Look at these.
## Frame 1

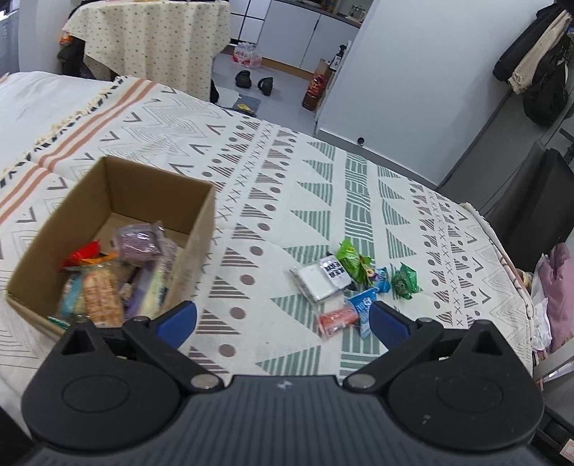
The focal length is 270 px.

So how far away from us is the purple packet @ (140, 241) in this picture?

23.4 cm

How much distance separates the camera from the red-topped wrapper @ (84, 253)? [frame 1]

23.1 cm

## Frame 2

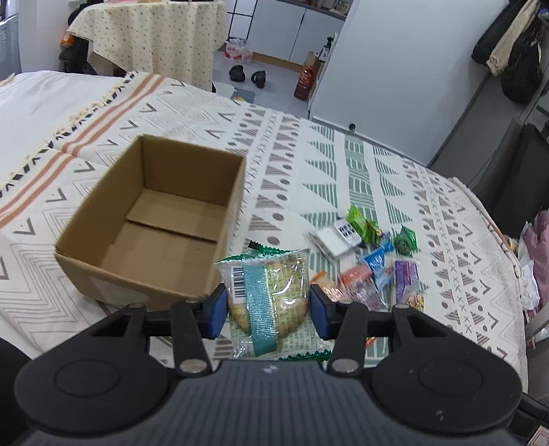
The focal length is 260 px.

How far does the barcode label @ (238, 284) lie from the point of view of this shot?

13.3 cm

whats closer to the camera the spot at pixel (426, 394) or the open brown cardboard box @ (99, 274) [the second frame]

the spot at pixel (426, 394)

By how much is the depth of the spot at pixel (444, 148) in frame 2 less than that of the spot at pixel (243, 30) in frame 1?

87.5 cm

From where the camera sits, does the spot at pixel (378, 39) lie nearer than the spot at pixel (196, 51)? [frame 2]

nope

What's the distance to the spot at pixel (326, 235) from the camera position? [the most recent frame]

37.7 cm

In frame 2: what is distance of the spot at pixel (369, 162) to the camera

59.7 cm

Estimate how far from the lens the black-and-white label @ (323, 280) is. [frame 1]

33.5 cm

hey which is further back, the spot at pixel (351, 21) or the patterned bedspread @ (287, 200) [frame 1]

the spot at pixel (351, 21)

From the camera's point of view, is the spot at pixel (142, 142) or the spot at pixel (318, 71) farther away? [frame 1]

the spot at pixel (318, 71)

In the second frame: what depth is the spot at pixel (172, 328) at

7.6 cm

